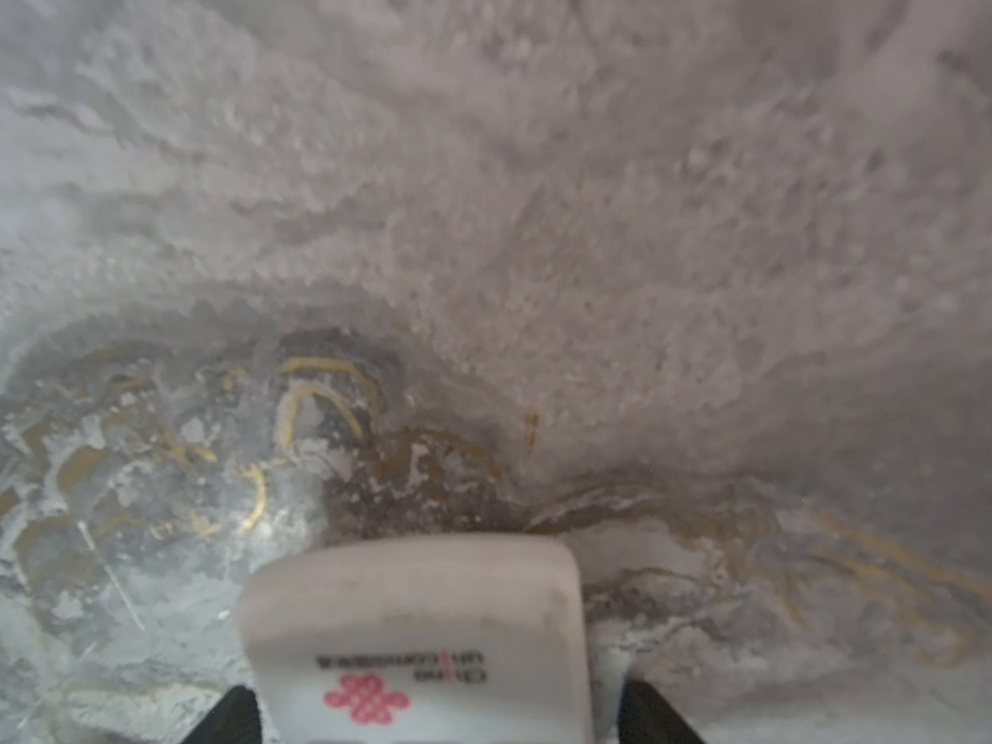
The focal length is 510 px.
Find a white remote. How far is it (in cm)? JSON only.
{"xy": [415, 643], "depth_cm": 7.0}
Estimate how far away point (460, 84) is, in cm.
6.4
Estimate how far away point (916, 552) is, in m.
0.076
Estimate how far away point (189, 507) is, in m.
0.095
